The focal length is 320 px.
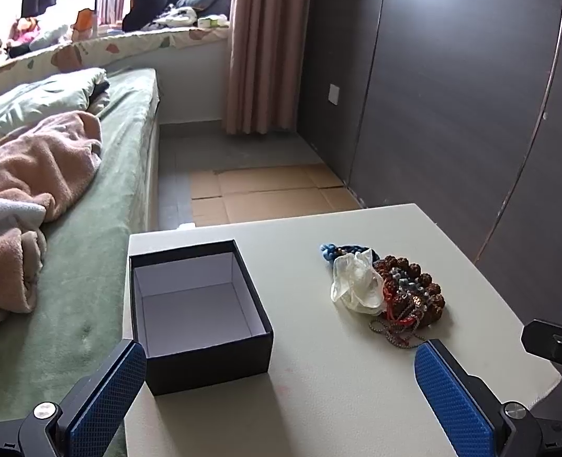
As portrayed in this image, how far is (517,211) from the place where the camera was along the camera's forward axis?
0.627 meters

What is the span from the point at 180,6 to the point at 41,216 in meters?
1.877

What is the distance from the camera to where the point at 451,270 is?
387 mm

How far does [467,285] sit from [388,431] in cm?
23.1

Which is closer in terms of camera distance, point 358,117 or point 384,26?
point 384,26

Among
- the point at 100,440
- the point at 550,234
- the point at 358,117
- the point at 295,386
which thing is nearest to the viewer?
the point at 100,440

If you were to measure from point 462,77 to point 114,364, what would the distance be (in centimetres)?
96.5

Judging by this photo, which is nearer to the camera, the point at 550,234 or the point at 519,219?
the point at 550,234

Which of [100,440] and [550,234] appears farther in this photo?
[550,234]

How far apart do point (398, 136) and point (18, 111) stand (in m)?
1.206

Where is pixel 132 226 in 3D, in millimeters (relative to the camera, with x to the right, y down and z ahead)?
(-231, -5, 467)

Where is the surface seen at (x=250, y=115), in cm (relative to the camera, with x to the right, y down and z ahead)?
(-16.7, -62.2, 170.2)

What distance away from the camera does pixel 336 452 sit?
20.5 centimetres

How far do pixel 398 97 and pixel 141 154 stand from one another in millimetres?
850

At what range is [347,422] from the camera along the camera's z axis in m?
0.228

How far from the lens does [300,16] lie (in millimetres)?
1455

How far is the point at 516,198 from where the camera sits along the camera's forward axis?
0.628 m

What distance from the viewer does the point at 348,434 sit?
0.716 feet

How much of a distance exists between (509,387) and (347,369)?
7.29 inches

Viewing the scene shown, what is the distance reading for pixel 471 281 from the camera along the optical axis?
371mm

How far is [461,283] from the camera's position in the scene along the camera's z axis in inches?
14.43

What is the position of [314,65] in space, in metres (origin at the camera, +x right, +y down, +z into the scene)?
(0.181, -0.892, 1.594)

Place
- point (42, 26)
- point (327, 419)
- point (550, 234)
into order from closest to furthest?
point (327, 419)
point (550, 234)
point (42, 26)
